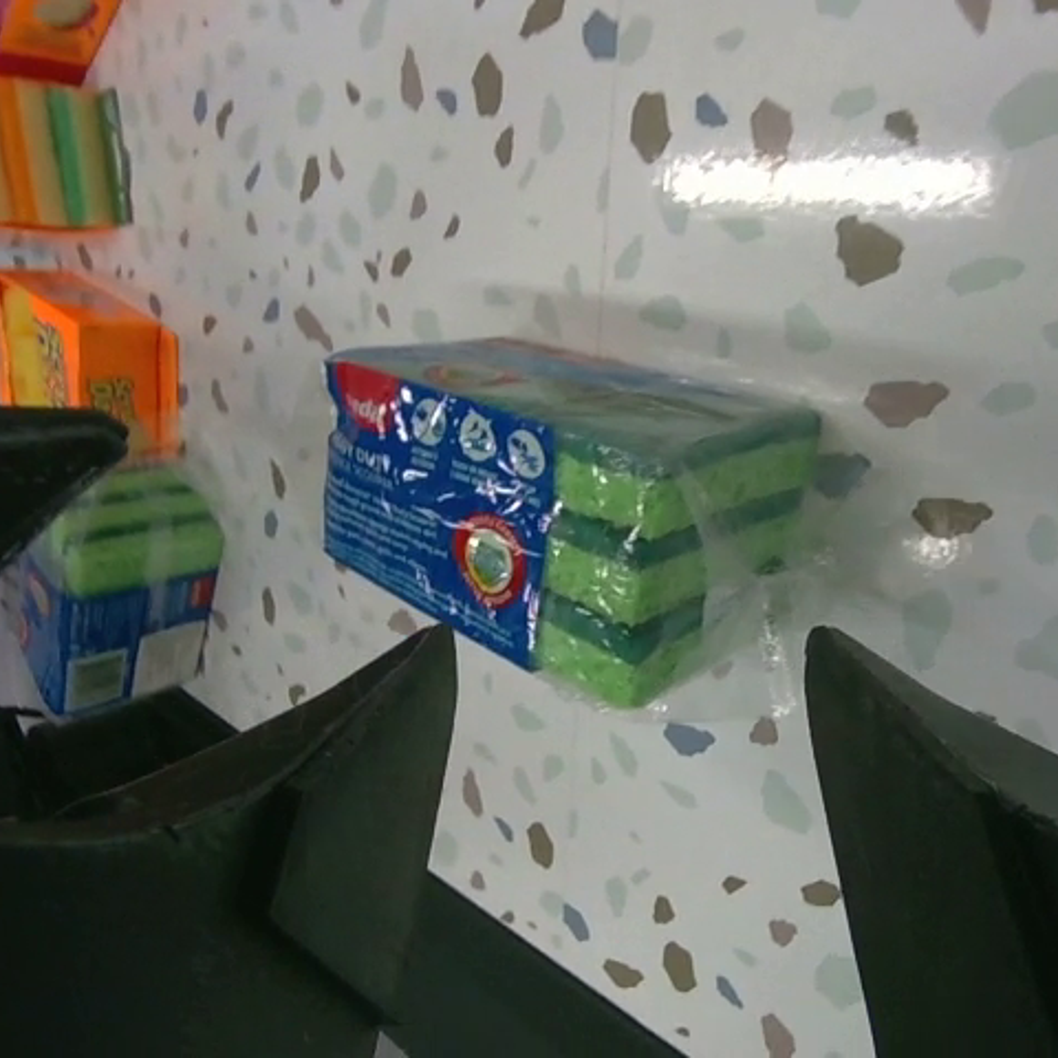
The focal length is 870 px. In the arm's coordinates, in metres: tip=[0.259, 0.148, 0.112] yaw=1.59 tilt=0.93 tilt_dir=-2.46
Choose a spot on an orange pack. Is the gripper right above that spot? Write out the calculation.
Orange pack: at (73, 347)
Where the gripper would land: (881, 554)
Error right in the picture: about -0.413 m
Error up in the picture: about 0.062 m
Picture right, in the arm's axes = (cos(yaw), sin(yaw)) = (cos(1.59), sin(1.59)) = (-0.019, 1.000)
Picture up, in the arm's axes = (-sin(yaw), cos(yaw)) = (-1.000, -0.019)
Move = error right * picture right + error up * picture up = -0.413 * (-0.019, 1.000) + 0.062 * (-1.000, -0.019) = (-0.054, -0.414) m
Target = tip + move = (0.259, 0.148) + (-0.054, -0.414) = (0.205, -0.266) m
Distance to move = sqrt((-0.054)^2 + (-0.414)^2) = 0.418 m
Lined up (within 0.02 m)? 0.418 >= 0.02, so no
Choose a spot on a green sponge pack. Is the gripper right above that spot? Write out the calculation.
Green sponge pack: at (578, 508)
Where the gripper would land: (881, 554)
Error right in the picture: about -0.040 m
Error up in the picture: about 0.017 m
Picture right, in the arm's axes = (cos(yaw), sin(yaw)) = (cos(1.59), sin(1.59)) = (-0.019, 1.000)
Picture up, in the arm's axes = (-sin(yaw), cos(yaw)) = (-1.000, -0.019)
Move = error right * picture right + error up * picture up = -0.040 * (-0.019, 1.000) + 0.017 * (-1.000, -0.019) = (-0.016, -0.040) m
Target = tip + move = (0.259, 0.148) + (-0.016, -0.040) = (0.243, 0.108) m
Distance to move = sqrt((-0.016)^2 + (-0.040)^2) = 0.043 m
Lined up (within 0.02 m)? 0.043 >= 0.02, so no
